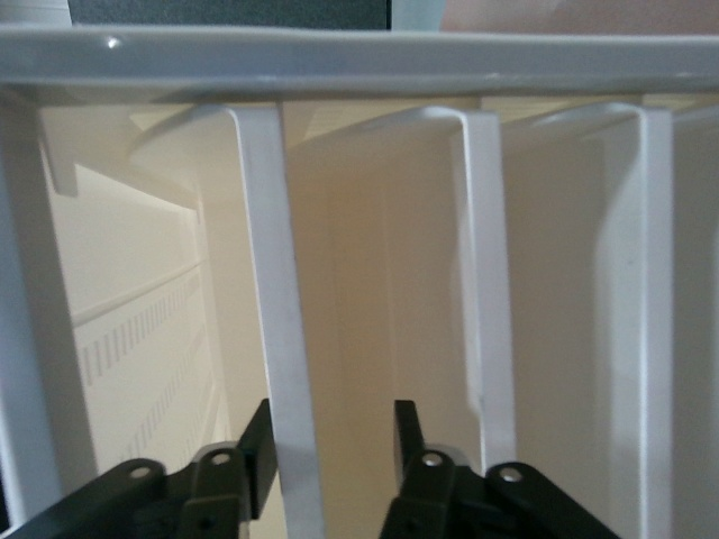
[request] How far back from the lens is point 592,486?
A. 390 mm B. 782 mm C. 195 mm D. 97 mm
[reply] C
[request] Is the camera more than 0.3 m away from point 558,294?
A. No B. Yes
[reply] A
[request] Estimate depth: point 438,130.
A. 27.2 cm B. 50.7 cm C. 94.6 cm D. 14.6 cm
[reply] D
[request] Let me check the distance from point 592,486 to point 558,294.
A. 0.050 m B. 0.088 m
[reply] B
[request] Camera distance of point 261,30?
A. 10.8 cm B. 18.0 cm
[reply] A
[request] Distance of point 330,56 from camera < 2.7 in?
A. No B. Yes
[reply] A
